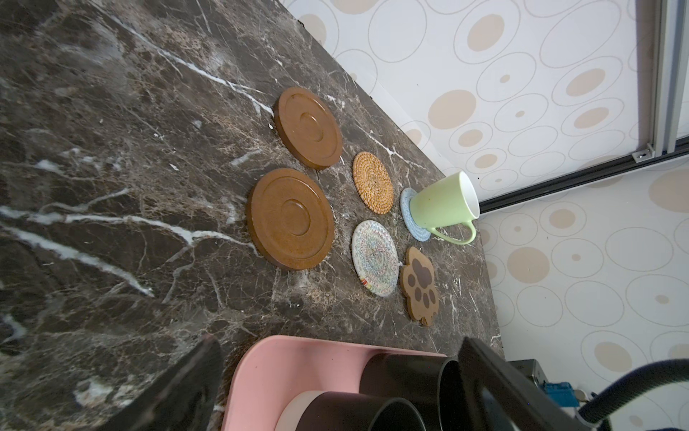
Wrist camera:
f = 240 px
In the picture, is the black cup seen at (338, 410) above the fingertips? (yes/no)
no

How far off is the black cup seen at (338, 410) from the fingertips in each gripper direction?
left by 0.001 m, down by 0.109 m, forward by 0.036 m

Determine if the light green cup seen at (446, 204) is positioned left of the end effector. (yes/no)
no

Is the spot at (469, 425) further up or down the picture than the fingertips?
down

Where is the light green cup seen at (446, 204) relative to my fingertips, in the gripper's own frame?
right by 0.185 m, down by 0.081 m, forward by 0.315 m

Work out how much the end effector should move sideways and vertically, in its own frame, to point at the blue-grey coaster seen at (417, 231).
right by 0.155 m, down by 0.149 m

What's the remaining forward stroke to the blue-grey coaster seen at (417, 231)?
around 0.348 m

